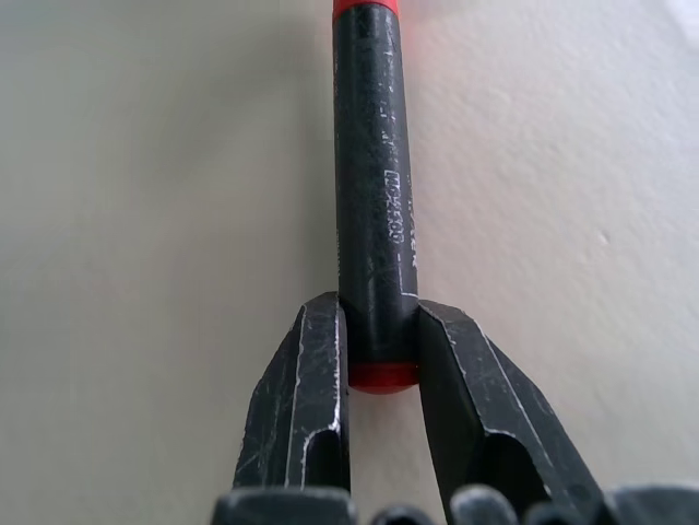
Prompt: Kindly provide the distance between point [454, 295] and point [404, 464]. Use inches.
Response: It's about 1.6 inches.

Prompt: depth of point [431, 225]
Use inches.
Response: Roughly 4.4 inches from the viewpoint.

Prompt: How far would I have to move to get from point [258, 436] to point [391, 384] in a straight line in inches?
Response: roughly 1.3 inches

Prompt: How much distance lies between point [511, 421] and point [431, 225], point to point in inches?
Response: That's roughly 2.4 inches.

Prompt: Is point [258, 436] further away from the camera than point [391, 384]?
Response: no

